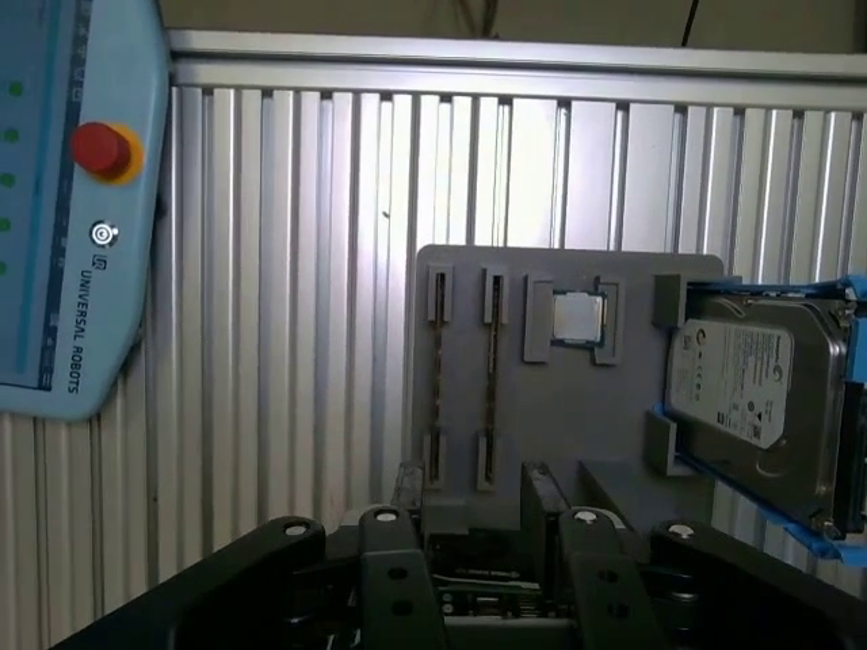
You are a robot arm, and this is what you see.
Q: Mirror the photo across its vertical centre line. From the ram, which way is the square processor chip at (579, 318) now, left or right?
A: left
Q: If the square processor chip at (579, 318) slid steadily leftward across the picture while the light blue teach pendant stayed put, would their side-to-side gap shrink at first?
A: yes
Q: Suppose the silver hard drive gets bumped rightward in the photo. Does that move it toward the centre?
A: no
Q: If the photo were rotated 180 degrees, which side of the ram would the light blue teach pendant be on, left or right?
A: right
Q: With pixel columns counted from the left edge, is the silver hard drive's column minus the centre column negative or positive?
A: positive
